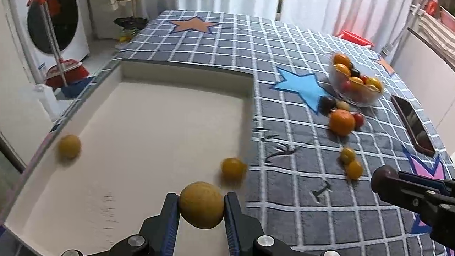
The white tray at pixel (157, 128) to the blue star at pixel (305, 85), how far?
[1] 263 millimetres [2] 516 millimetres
[1] 263 millimetres
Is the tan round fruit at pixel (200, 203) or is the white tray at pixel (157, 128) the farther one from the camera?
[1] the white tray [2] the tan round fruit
[1] the white tray
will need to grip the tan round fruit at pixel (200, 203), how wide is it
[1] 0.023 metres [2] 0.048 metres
[1] 0.023 metres
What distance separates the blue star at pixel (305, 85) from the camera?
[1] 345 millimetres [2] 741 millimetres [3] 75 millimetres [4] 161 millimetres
[1] 345 millimetres
